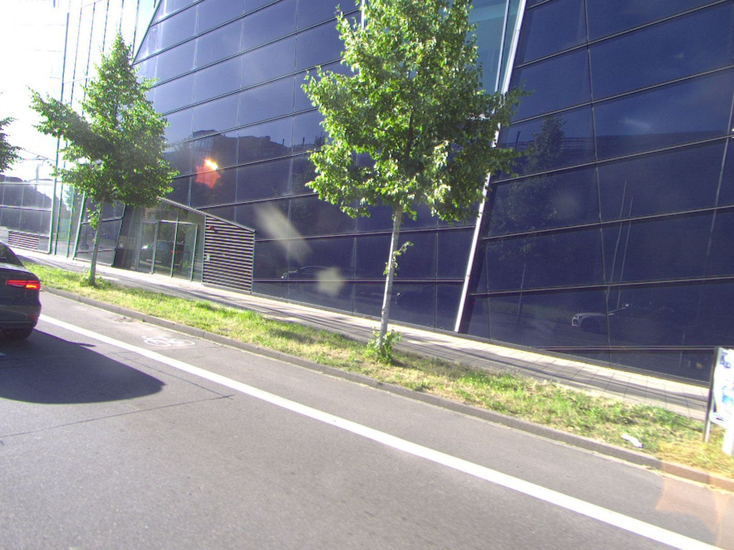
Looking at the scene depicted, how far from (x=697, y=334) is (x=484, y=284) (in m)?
4.57

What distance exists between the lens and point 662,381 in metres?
8.90

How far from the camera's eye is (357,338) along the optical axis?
32.3 ft

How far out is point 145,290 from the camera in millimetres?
13673

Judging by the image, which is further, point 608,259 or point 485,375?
point 608,259

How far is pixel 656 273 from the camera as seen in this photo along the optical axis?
369 inches

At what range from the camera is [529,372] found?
27.3 feet

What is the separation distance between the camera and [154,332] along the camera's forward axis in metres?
8.54

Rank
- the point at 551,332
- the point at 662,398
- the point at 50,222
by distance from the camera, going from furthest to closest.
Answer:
1. the point at 50,222
2. the point at 551,332
3. the point at 662,398

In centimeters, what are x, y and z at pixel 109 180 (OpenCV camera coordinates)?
(-703, -248, 1275)

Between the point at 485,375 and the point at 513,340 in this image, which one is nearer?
the point at 485,375

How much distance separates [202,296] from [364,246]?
17.3 ft

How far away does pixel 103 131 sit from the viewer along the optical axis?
12139 mm

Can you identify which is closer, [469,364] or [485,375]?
[485,375]

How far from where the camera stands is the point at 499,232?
11290mm

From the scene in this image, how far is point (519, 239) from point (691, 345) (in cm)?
415

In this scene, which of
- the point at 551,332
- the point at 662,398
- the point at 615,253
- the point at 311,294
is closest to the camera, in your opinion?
the point at 662,398

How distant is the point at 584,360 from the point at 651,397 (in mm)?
2536

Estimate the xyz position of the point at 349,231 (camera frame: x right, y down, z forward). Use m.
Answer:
(-0.51, -1.26, 13.84)

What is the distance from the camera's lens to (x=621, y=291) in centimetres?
971

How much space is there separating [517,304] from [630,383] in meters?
3.20

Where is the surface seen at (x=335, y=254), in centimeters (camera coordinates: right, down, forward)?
(-96, -60, 1415)

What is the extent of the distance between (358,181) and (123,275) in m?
13.8
